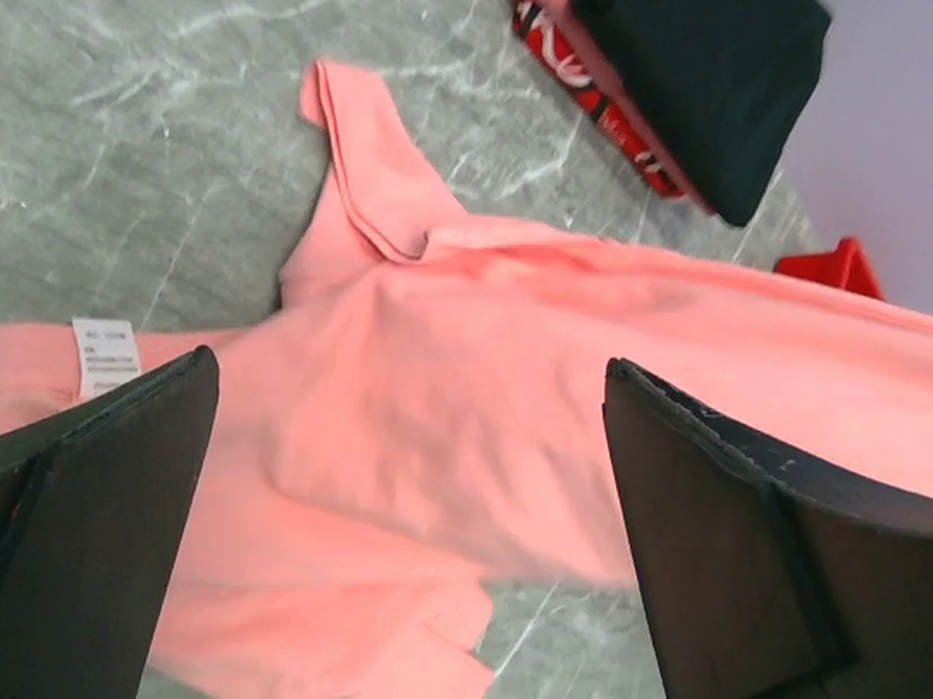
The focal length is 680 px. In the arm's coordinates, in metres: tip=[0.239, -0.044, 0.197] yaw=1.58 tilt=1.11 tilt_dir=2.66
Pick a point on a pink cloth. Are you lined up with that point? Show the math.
Pink cloth: pixel (408, 450)
Where the gripper would land if lowered straight down: (123, 339)
Offset right in the picture ≈ 0.106 m
Offset up in the picture ≈ -0.050 m
Picture right, in the arm's axes = (cos(yaw), sin(yaw)) = (cos(1.58), sin(1.58)) = (-0.009, 1.000)
Picture up, in the arm's axes = (-sin(yaw), cos(yaw)) = (-1.000, -0.009)
Move = offset right * picture right + offset up * picture up = 0.106 * (-0.009, 1.000) + (-0.050) * (-1.000, -0.009) = (0.049, 0.106) m
New position = tip + move = (0.239, -0.044) + (0.049, 0.106) = (0.288, 0.062) m
Length of the move = sqrt(0.049^2 + 0.106^2) = 0.117 m
Lined up (within 0.02 m)? 0.117 >= 0.02, so no
